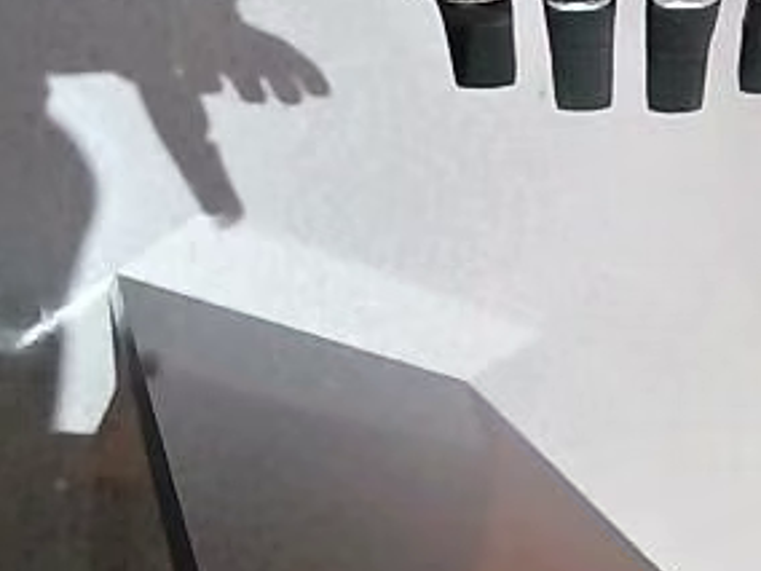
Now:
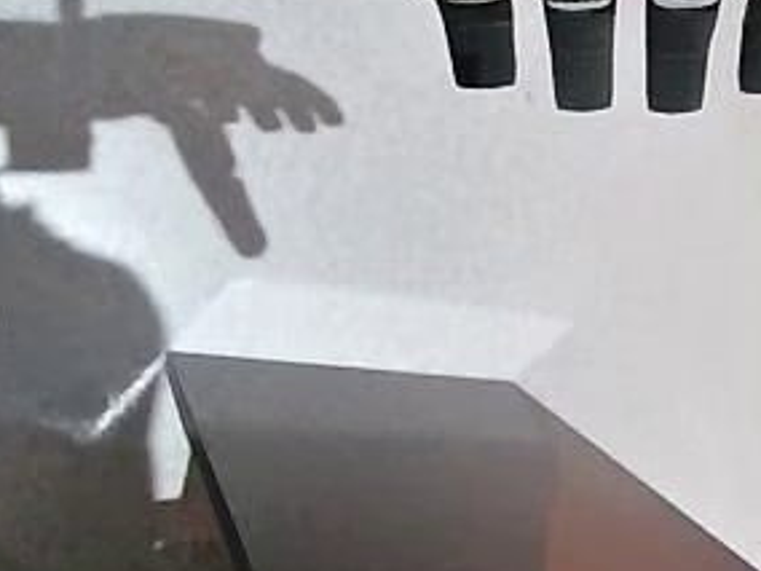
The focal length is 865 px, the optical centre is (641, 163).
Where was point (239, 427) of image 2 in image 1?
[181, 366]
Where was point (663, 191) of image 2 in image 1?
[653, 218]
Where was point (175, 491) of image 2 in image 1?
[91, 427]
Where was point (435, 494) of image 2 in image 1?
[379, 474]
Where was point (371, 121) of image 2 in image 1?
[377, 83]
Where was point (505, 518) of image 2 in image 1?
[449, 513]
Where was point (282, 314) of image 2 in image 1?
[244, 262]
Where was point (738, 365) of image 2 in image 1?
[694, 412]
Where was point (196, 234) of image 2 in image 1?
[174, 159]
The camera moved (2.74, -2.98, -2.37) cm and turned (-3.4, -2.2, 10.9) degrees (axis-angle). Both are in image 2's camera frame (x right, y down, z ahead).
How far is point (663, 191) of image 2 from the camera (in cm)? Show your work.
Same point in image 1: (653, 218)
Lens distortion: small
Corrected for the turn = (653, 218) rotated by (3.4, 2.2, -10.9) degrees = (691, 161)
Parallax in y = 161 - 191 = -30 px
Pixels from centre = 161 - 163 = -2 px
Depth = (focal length · move down - pixels from centre · move ahead) / parallax = (865 · (-2.98) - (-2) · (-2.37)) / (-30) = (-2577.7 - 4.74) / (-30) = -2582.44 / (-30) = 86.1 cm
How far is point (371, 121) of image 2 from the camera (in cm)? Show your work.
Same point in image 1: (377, 83)
Lens distortion: small
Corrected for the turn = (377, 83) rotated by (3.4, 2.2, -10.9) degrees = (396, 81)
Parallax in y = 81 - 121 = -40 px
Pixels from centre = 81 - 163 = -82 px
Depth = (focal length · move down - pixels from centre · move ahead) / parallax = (865 · (-2.98) - (-82) · (-2.37)) / (-40) = (-2577.7 - 194.34) / (-40) = -2772.04 / (-40) = 69.3 cm
